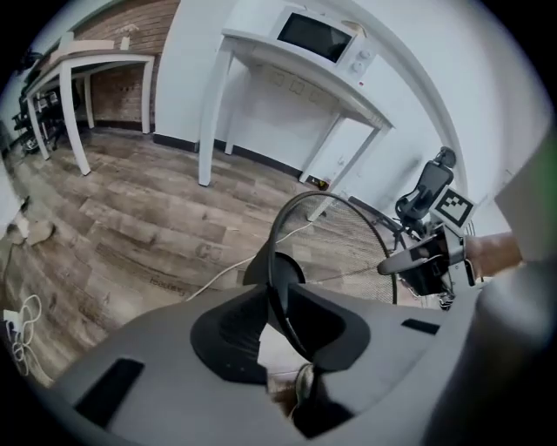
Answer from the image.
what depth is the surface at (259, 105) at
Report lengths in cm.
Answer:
80.5 cm.
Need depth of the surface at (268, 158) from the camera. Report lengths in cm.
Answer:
114.5 cm.
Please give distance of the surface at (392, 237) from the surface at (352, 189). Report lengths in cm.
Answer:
97.0 cm.
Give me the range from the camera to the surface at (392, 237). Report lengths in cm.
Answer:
147.8 cm.
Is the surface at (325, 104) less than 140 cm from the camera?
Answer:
Yes.
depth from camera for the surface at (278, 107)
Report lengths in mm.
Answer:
816 mm.
